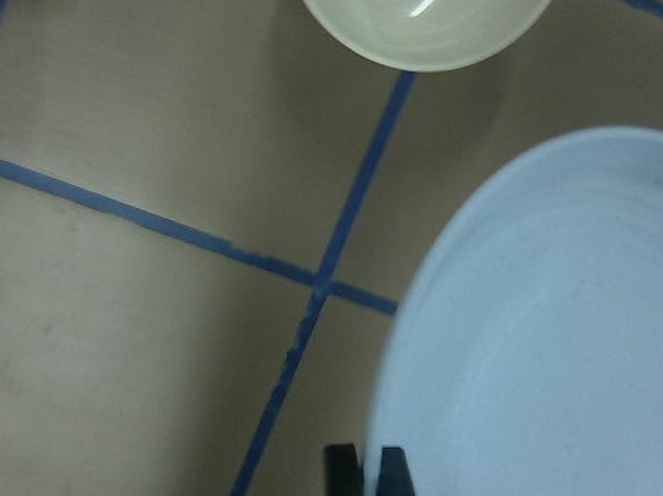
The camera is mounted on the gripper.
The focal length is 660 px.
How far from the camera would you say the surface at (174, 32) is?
38.8 cm
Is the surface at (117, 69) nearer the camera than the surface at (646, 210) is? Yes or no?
no
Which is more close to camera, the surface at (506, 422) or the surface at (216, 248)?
the surface at (506, 422)
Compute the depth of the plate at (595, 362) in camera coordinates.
22.3 cm
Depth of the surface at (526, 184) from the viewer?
21.3 cm
